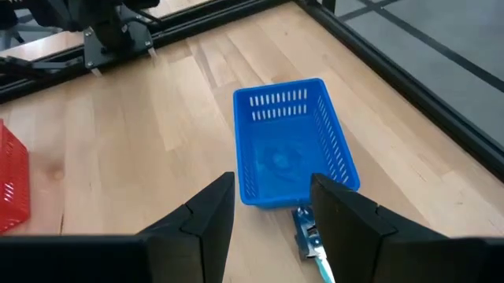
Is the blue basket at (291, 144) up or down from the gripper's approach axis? Down
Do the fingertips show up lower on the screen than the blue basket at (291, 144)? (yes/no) Yes
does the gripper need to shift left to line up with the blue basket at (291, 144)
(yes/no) No
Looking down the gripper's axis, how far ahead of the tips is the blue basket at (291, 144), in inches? 8.5 inches
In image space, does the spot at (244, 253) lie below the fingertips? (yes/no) Yes
